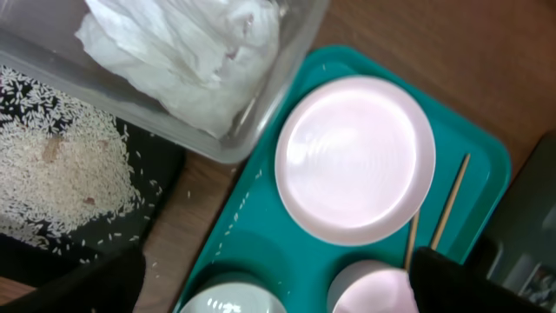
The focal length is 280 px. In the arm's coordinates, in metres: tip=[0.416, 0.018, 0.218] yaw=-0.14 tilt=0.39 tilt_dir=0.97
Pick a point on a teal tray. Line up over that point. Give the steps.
Teal tray: at (259, 244)
Going straight down, the gripper lands at: (242, 166)
Gap right in the image: about 0.019 m
Gap up in the image: about -0.093 m
Image right, in the arm's axes = (cos(yaw), sin(yaw)) = (cos(-0.14), sin(-0.14)) = (0.990, -0.140)
Image up, in the arm's axes = (-sin(yaw), cos(yaw)) = (0.140, 0.990)
Move = gap right * image right + gap up * image up = 0.019 * (0.990, -0.140) + (-0.093) * (0.140, 0.990) = (0.006, -0.095) m
Target = tip + move = (0.416, 0.018) + (0.006, -0.095) = (0.422, -0.077) m
Length of the move = sqrt(0.006^2 + (-0.095)^2) = 0.095 m
Already lined up (within 0.02 m)? 0.095 >= 0.02, so no
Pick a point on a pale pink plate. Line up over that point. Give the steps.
Pale pink plate: at (356, 156)
Going straight down, the gripper lands at: (242, 166)
Gap right in the image: about 0.132 m
Gap up in the image: about 0.010 m
Image right, in the arm's axes = (cos(yaw), sin(yaw)) = (cos(-0.14), sin(-0.14)) = (0.990, -0.140)
Image up, in the arm's axes = (-sin(yaw), cos(yaw)) = (0.140, 0.990)
Move = gap right * image right + gap up * image up = 0.132 * (0.990, -0.140) + 0.010 * (0.140, 0.990) = (0.132, -0.009) m
Target = tip + move = (0.416, 0.018) + (0.132, -0.009) = (0.548, 0.009) m
Length of the move = sqrt(0.132^2 + (-0.009)^2) = 0.132 m
Already lined up (within 0.02 m)? 0.132 >= 0.02, so no
